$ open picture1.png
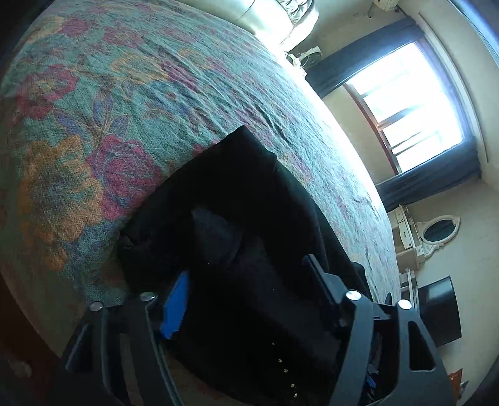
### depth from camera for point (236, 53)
15 inches

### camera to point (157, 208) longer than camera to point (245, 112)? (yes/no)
no

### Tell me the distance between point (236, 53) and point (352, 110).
111 inches

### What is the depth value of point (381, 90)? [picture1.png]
81 inches

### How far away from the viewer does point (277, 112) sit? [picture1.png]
14 inches

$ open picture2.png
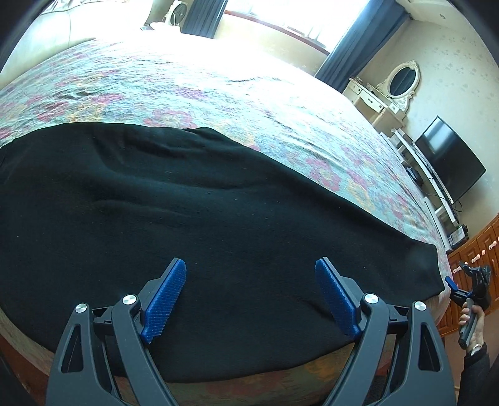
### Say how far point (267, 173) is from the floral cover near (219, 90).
11 inches

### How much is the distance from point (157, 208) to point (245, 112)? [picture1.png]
9 inches

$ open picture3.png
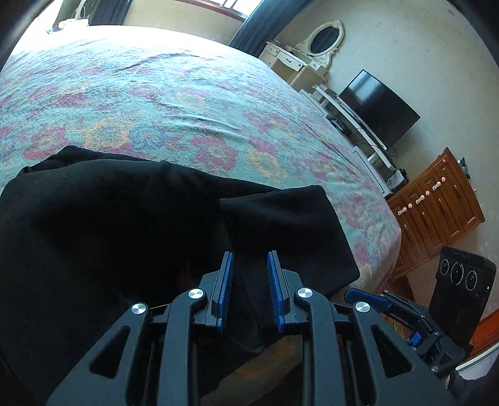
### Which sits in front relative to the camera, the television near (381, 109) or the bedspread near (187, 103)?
the bedspread

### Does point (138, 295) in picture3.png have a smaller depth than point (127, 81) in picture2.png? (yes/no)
yes

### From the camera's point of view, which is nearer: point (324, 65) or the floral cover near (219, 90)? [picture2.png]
the floral cover near (219, 90)

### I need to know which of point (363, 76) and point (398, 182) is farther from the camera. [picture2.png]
point (363, 76)

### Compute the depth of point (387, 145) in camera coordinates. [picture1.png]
96 inches

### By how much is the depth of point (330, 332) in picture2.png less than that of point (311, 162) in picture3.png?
12 inches

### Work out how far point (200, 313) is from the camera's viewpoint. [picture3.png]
3 inches

